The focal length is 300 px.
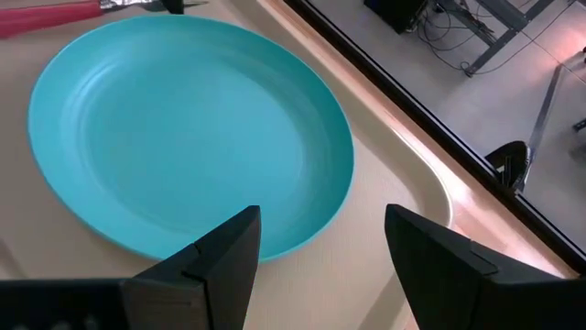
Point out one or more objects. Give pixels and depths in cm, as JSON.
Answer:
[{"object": "plate", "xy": [183, 128], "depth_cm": 25.8}, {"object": "pink handle", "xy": [46, 18], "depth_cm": 24.8}]

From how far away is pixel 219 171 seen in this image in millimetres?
250

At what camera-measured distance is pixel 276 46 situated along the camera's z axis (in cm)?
31.1

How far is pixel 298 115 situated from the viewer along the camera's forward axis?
31.1 centimetres

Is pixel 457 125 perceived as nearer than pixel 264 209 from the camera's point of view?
No

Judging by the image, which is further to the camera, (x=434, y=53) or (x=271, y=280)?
(x=434, y=53)

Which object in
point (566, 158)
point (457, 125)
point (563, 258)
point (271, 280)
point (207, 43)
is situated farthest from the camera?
point (566, 158)

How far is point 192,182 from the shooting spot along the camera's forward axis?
0.237 metres

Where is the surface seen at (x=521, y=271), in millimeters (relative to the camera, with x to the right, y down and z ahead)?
(45, 22, 60)

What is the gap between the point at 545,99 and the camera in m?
3.034

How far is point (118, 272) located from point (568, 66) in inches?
195.05

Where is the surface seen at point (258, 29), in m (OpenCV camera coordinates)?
(-0.053, -0.177, 0.385)

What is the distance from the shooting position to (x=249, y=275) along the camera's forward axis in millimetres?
88

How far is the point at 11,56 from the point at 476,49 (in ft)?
11.748

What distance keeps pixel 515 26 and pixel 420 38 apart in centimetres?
76.2

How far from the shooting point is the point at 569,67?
3.589 m

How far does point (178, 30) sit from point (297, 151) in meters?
0.174

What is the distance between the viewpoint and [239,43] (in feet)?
1.040
